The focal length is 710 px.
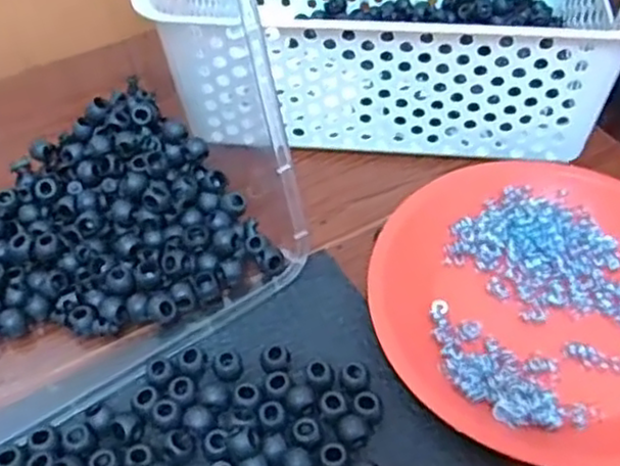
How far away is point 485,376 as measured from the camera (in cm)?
36.8

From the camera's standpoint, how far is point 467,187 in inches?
17.24

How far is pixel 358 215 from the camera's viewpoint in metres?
0.464

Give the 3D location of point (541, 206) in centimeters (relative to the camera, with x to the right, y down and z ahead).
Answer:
(14.2, -1.6, 43.2)

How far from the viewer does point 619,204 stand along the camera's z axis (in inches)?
16.84

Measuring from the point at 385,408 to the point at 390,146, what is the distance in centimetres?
19.6

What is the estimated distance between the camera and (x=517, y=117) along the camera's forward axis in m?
0.447

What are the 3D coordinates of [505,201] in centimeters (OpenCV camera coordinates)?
(12.1, -2.0, 43.7)

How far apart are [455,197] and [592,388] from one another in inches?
5.28

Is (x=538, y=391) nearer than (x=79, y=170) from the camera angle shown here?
Yes

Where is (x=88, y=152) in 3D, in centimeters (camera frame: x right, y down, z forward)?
(-13.2, -4.9, 42.7)

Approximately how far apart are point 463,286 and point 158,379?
0.586 ft

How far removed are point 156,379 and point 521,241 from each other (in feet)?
0.732

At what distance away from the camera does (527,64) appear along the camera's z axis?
0.414 m

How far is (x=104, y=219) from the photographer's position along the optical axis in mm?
412

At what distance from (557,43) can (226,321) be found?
0.800 feet

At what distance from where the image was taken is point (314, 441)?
341 mm

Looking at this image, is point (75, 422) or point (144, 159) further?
point (144, 159)

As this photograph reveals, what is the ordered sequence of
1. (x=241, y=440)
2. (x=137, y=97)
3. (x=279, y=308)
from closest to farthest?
1. (x=241, y=440)
2. (x=279, y=308)
3. (x=137, y=97)

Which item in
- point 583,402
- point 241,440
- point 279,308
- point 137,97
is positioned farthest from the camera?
point 137,97

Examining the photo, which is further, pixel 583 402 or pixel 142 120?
pixel 142 120

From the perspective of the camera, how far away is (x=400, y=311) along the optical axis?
0.389 meters

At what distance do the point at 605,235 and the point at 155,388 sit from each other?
0.272 m
